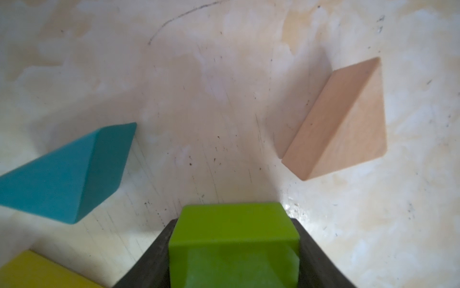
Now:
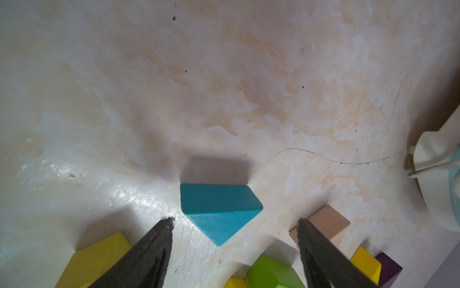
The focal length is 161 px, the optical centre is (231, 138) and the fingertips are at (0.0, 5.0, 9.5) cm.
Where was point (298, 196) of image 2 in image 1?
[251, 92]
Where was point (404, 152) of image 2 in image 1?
out of view
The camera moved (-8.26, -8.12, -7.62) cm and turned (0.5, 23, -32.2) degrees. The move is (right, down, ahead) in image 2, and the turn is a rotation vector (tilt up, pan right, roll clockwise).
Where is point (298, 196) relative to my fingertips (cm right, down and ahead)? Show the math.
Same point in image 1: (251, 92)
Lens distortion: small
Corrected for the turn = (251, 92) rotated by (-0.5, -23, 32.2) degrees = (210, 93)
Shift in y = 93 - 196 = -103 px
Pixels from centre = 93 - 138 = -45 px
Depth = (focal length * move down - pixels from centre * move ahead) / shift = (161 * (-8.12) - (-45) * (-7.62)) / (-103) = (-1307.32 - 342.9) / (-103) = -1650.22 / (-103) = 16.0 cm
Right of the camera: about 6.7 cm
Down from the camera: about 5.5 cm
From the fingertips = (right, down, depth) - fingertips = (6.7, 5.5, 16.0) - (0.0, 5.0, 9.5) = (6.7, 0.5, 6.5) cm
Between the fingers? no
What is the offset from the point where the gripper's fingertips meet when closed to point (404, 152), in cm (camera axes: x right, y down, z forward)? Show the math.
Same point in image 1: out of view, so can't triangulate
Depth by eye: about 21.7 cm
Right of the camera = (x - centre x) * depth / focal length = (404 - 231) * 21.7 / 161 = 23.3 cm
Down from the camera = (y - centre y) * depth / focal length = (152 - 138) * 21.7 / 161 = 1.9 cm
From the fingertips = (right, down, depth) - fingertips = (23.3, 1.9, 21.7) - (0.0, 5.0, 9.5) = (23.3, -3.1, 12.2) cm
Between the fingers? no
